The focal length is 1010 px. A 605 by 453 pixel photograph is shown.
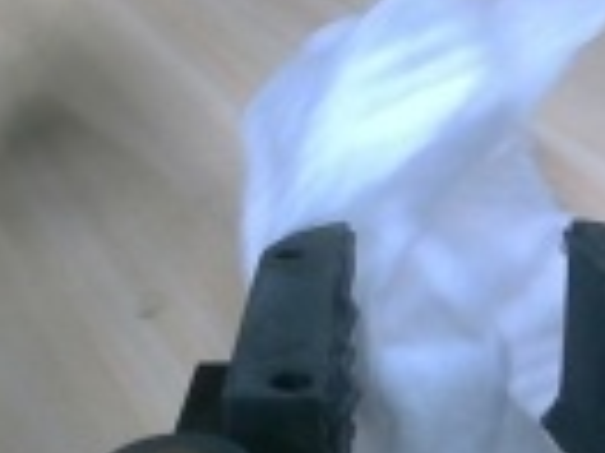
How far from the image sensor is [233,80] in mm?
224

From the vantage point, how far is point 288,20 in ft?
0.762

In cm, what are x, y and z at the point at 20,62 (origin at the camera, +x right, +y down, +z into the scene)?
(-6.8, -4.0, 25.0)

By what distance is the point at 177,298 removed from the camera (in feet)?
0.615

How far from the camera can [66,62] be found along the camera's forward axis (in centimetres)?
24.5

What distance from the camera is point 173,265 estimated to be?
193 mm

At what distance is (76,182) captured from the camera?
0.216 meters

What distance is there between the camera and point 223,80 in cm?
22.5

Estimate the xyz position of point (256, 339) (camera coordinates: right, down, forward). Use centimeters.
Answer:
(-0.4, 0.9, 8.0)

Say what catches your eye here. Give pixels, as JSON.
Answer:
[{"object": "wipe", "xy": [436, 131]}]

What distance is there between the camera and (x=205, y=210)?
7.88 inches
